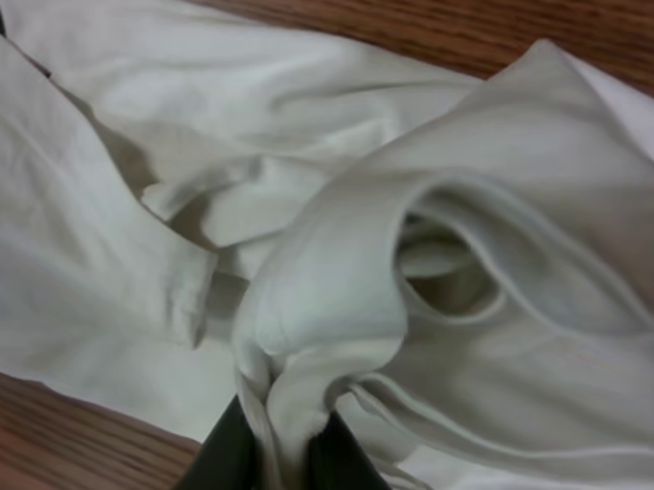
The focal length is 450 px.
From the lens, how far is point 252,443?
0.230 feet

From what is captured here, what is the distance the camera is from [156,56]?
0.509ft

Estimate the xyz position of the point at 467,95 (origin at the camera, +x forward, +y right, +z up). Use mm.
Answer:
(145, 44, 47)

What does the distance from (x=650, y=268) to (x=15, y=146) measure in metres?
0.22

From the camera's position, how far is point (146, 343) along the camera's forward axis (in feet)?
0.60

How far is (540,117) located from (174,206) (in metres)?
0.12

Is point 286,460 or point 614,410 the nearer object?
point 286,460

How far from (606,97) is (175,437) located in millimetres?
214

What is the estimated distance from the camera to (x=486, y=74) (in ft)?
0.48

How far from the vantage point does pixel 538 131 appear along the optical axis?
142mm

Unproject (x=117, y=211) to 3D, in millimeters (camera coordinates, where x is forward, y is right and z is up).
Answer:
(150, -73, 11)

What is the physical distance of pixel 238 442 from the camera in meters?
0.07

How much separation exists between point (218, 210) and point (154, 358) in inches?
3.16

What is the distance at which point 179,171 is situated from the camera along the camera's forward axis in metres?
0.16

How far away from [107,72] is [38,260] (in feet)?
0.24

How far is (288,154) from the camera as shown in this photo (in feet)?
0.49

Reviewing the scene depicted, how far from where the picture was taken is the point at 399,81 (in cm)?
14.7

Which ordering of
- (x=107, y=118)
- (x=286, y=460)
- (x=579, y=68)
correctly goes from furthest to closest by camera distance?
(x=107, y=118) > (x=579, y=68) > (x=286, y=460)

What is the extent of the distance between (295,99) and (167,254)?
6.8cm

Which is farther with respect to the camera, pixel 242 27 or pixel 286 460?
pixel 242 27

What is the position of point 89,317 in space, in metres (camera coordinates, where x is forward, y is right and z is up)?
(0.173, -0.095, -0.029)

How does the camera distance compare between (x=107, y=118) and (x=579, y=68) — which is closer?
(x=579, y=68)

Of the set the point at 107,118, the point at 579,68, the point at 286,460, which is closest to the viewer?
the point at 286,460
